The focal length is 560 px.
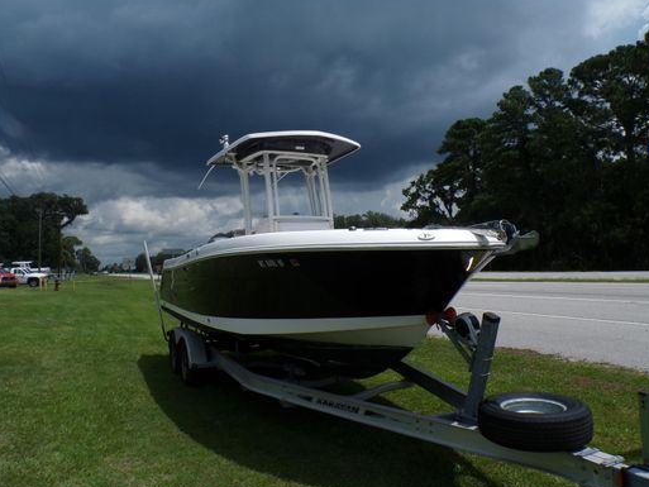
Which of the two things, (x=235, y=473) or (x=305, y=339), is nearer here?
(x=235, y=473)

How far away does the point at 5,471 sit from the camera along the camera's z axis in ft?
14.5

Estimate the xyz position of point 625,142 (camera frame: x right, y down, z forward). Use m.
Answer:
(23.84, -8.02, 43.82)

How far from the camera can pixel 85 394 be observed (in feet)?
22.2

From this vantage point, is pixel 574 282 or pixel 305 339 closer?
pixel 305 339

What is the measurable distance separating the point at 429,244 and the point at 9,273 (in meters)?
43.7

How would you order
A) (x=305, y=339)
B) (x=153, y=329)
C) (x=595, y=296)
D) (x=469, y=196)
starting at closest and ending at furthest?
(x=305, y=339) < (x=153, y=329) < (x=595, y=296) < (x=469, y=196)

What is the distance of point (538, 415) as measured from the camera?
132 inches

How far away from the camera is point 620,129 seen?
44.8m

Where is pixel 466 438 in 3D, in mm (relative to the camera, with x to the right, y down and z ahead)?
(957, 1314, 3784)

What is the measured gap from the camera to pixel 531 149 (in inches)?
1892

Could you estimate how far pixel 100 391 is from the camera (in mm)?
6904

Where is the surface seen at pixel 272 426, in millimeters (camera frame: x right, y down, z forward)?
(-497, 1763, 5426)

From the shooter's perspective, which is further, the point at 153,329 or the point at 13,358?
the point at 153,329

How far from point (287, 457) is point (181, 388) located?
289 centimetres

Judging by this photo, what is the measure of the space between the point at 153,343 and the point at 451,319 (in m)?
7.63

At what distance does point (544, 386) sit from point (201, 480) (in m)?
4.09

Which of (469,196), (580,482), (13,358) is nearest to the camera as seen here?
(580,482)

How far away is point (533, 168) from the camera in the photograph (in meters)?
49.3

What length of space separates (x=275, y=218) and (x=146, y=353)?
14.4 feet

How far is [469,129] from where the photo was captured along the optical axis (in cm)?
6070

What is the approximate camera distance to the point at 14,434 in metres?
5.28

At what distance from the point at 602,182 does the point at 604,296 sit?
31.7 m
